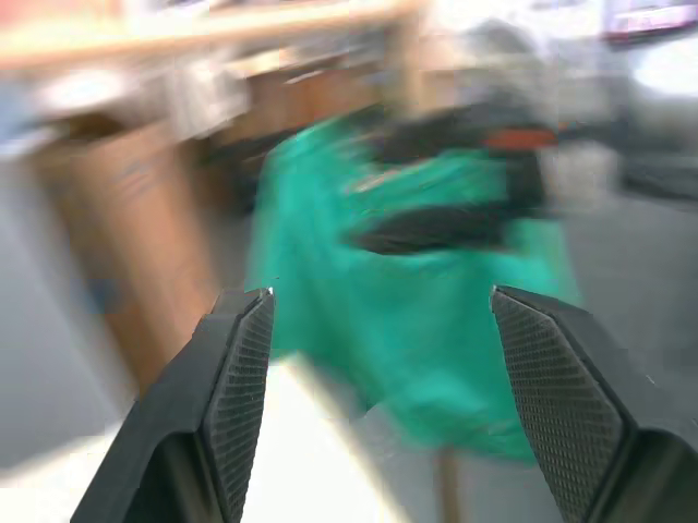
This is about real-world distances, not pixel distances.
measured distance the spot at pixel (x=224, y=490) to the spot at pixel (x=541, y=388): 6.0 centimeters
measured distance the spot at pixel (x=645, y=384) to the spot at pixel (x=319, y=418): 30.8 centimeters
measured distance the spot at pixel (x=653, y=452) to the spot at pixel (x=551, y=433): 2.0 centimeters
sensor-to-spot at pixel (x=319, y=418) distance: 34.8 centimeters
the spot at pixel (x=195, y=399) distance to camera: 6.3 centimeters
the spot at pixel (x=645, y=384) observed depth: 6.7 centimeters
